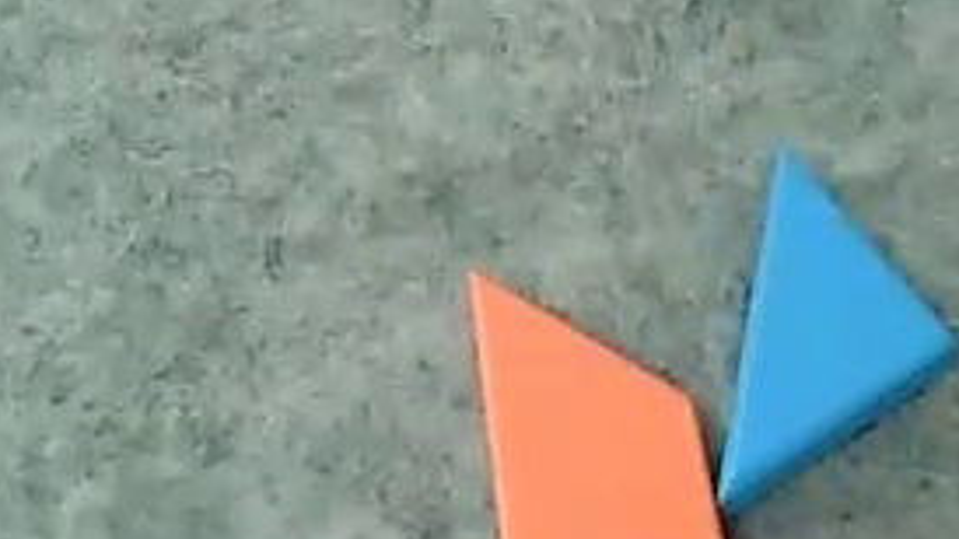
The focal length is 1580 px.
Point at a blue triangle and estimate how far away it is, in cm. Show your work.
Pixel: (824, 323)
Edge pixels: (747, 330), (947, 364)
Apparent size = sqrt((947 - 747)**2 + (364 - 330)**2) = 203 px
Actual size ~ 2.4 cm
Distance = focal length * actual size / apparent size = 1580 * 2.4 / 203 = 18.7 cm
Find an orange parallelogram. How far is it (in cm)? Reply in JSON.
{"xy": [603, 484], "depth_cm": 18.4}
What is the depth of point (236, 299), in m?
0.21
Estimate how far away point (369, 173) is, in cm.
21.7
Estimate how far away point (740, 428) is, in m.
0.18
